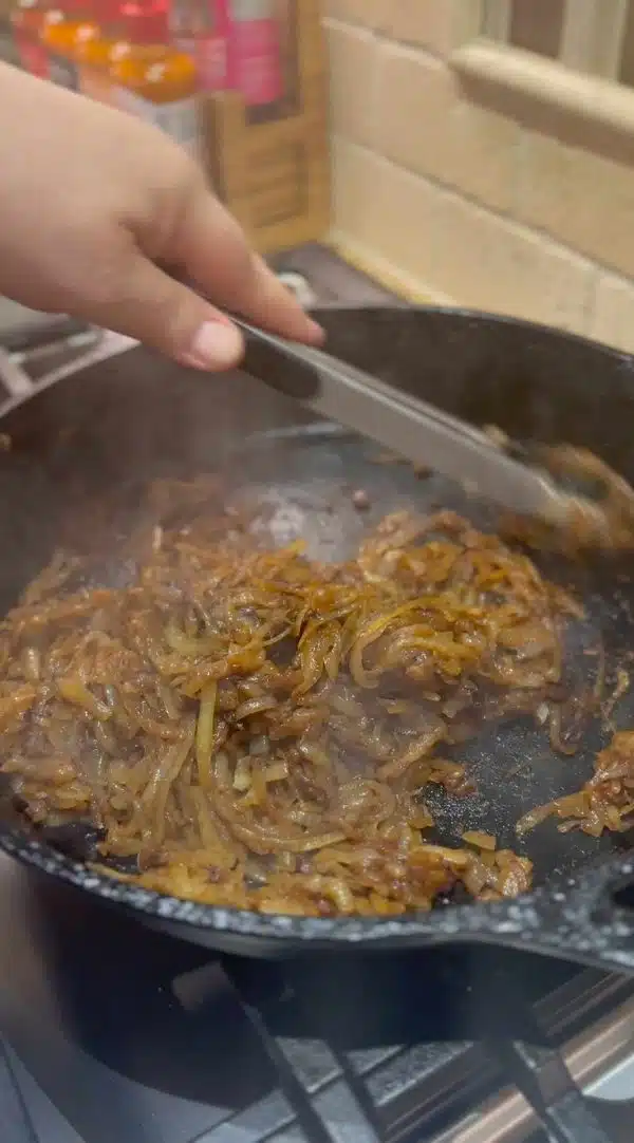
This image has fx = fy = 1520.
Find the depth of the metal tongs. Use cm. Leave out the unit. 67.6
